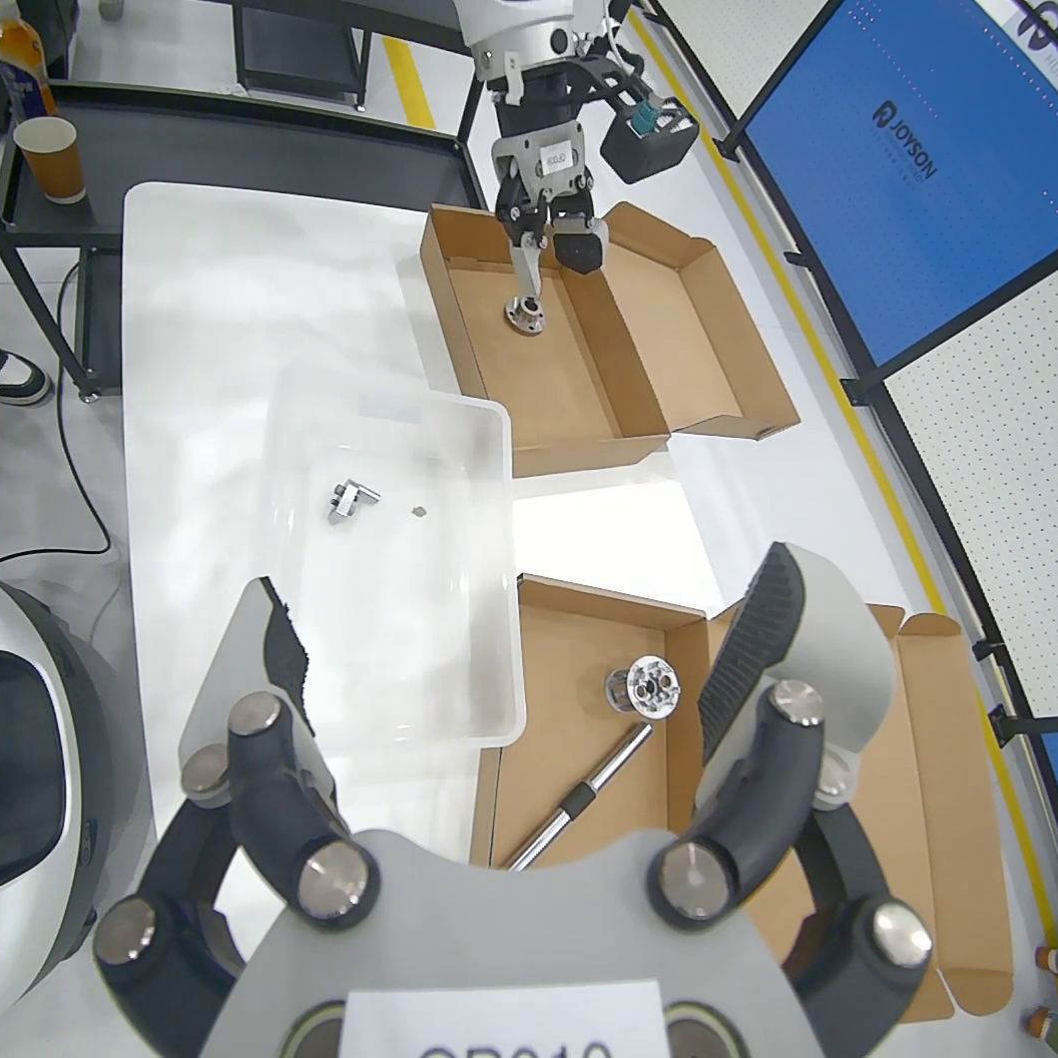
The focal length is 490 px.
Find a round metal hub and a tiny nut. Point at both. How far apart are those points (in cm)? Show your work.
Round metal hub: at (641, 690), depth ≈ 44.7 cm
Tiny nut: at (420, 511), depth ≈ 48.2 cm
Offset in the image plane ≈ 27.0 cm
Depth offset = 48.2 − 44.7 = 3.5 cm
Total distance = √(offset in the image plane² + depth offset²) = √(27.0² + 3.5²) = 27.2 cm
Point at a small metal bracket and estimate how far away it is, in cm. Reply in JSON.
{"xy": [351, 497], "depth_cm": 44.5}
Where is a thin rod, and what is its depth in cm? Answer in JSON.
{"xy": [581, 791], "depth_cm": 43.4}
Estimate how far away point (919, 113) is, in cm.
158.6
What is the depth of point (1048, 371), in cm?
141.7
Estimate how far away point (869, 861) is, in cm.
7.1
